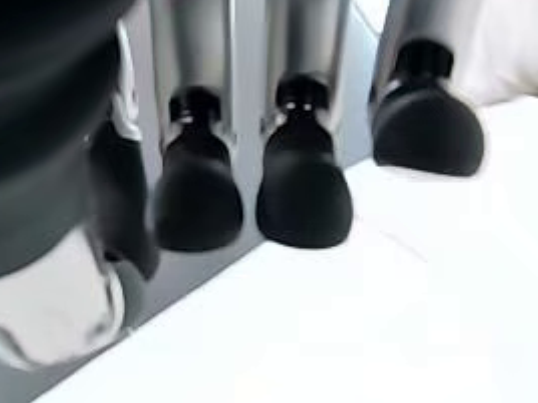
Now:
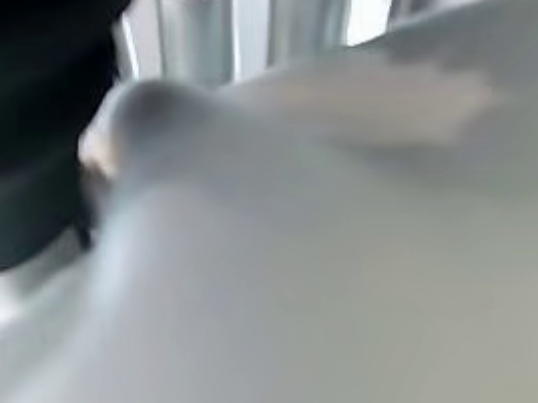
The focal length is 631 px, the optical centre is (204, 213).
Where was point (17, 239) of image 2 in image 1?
on the gripper
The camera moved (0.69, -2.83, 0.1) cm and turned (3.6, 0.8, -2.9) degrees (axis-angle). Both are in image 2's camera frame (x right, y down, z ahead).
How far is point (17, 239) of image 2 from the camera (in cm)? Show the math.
Match in image 1: it moves with the camera, so can't triangulate
Depth by eye ≈ 9.3 cm
